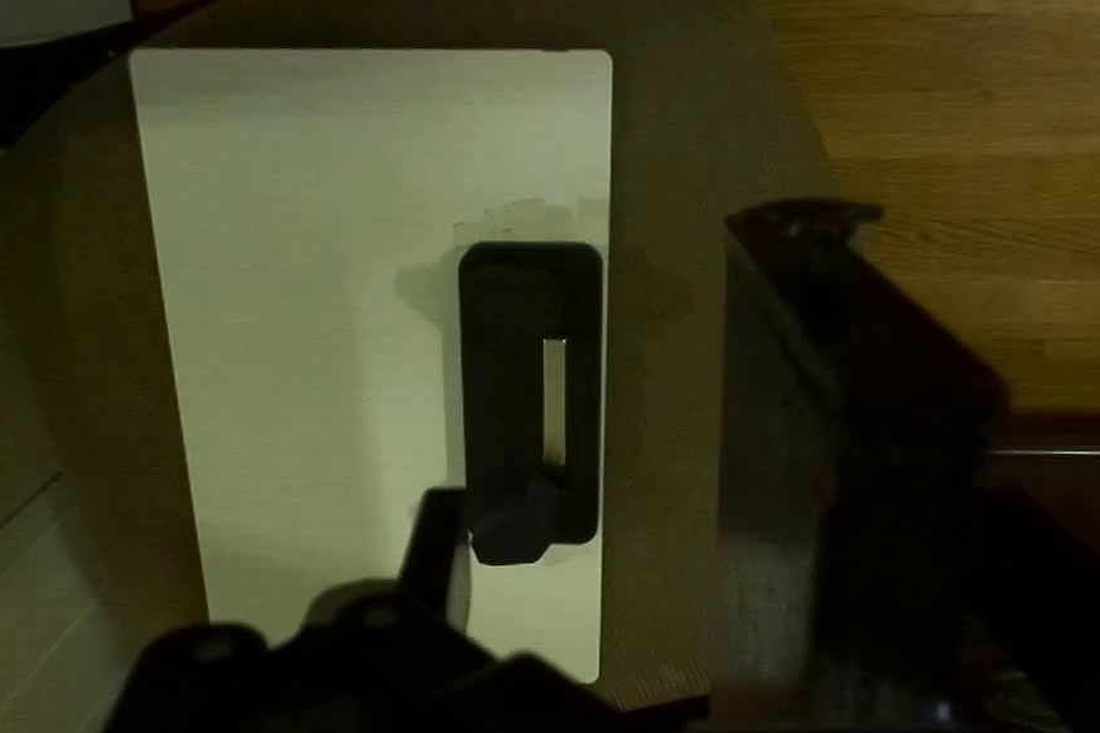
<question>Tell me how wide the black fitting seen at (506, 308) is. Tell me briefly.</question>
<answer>It's about 0.060 m across.</answer>
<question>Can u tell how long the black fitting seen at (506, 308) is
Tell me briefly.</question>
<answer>Probably 0.134 m.</answer>
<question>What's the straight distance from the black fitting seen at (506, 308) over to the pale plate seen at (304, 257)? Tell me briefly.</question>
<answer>Roughly 0.092 m.</answer>
